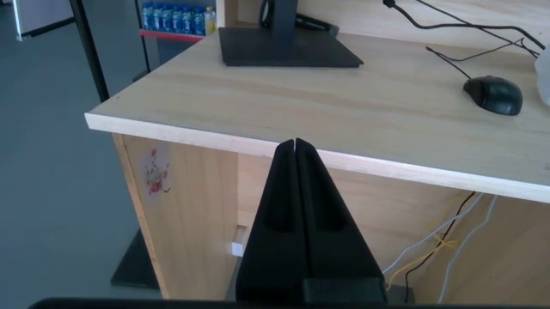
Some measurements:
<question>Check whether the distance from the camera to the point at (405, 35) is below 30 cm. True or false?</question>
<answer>false</answer>
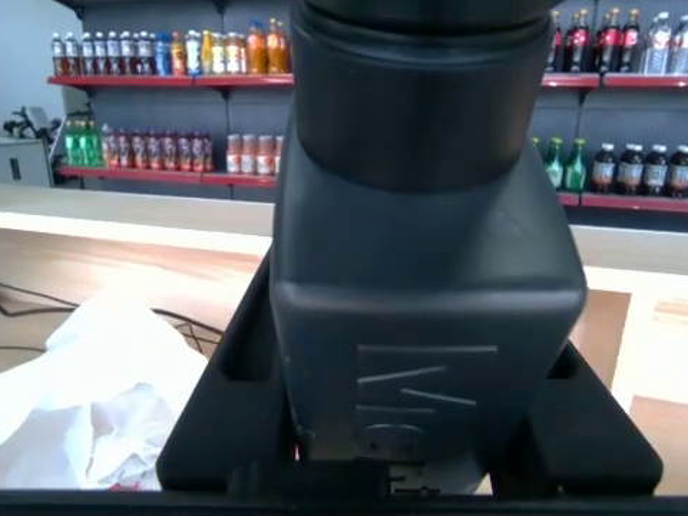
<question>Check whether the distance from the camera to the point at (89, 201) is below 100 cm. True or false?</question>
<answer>true</answer>
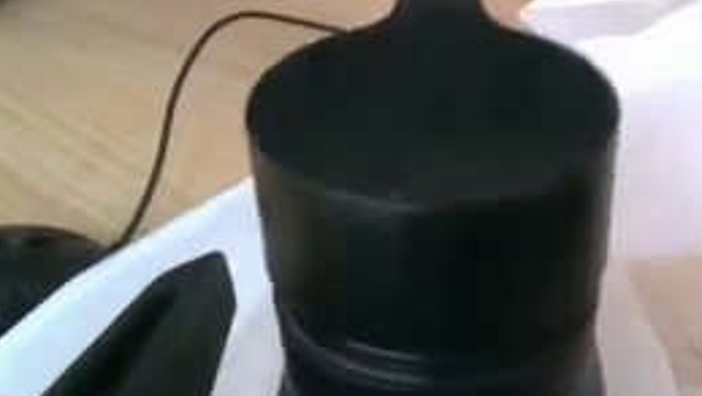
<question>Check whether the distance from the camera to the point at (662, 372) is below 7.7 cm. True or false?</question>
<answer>false</answer>
